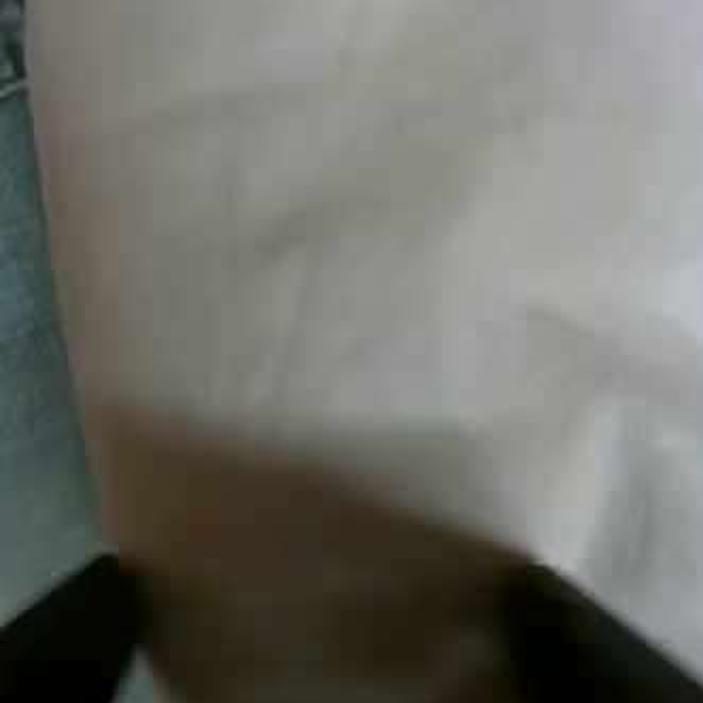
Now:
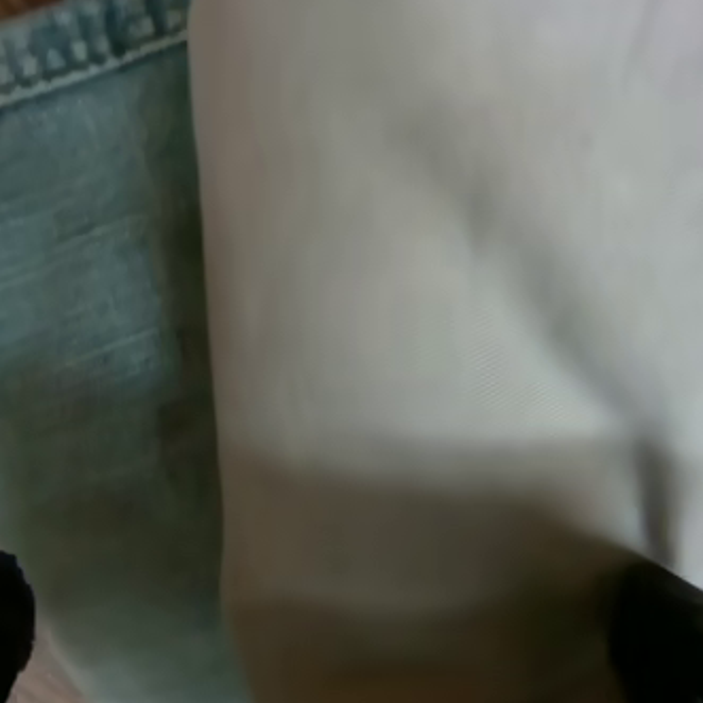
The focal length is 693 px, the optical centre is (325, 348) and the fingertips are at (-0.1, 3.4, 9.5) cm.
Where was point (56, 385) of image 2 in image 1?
out of view
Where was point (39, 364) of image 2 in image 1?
out of view
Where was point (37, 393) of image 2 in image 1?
out of view
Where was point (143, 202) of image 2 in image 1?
[13, 218]
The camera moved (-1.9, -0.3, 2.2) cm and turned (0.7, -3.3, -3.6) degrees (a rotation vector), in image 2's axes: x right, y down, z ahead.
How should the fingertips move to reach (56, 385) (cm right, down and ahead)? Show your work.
Match in image 1: out of view, so can't triangulate
Depth by eye: about 10.4 cm
Right of the camera = (x - centre x) * depth / focal length = (56 - 325) * 10.4 / 693 = -4.0 cm
Down from the camera = (y - centre y) * depth / focal length = (385 - 348) * 10.4 / 693 = 0.6 cm
Offset = (right, down, depth) - fingertips = (-4.0, 0.6, 10.4) - (-0.1, 3.4, 9.5) = (-3.9, -2.8, 0.9) cm
Is that point where the fingertips would close? no
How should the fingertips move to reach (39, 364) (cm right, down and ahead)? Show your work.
Match in image 1: out of view, so can't triangulate
Depth by eye: about 10.3 cm
Right of the camera = (x - centre x) * depth / focal length = (39 - 325) * 10.3 / 693 = -4.3 cm
Down from the camera = (y - centre y) * depth / focal length = (364 - 348) * 10.3 / 693 = 0.2 cm
Offset = (right, down, depth) - fingertips = (-4.3, 0.2, 10.3) - (-0.1, 3.4, 9.5) = (-4.2, -3.2, 0.8) cm
Is that point where the fingertips would close? no
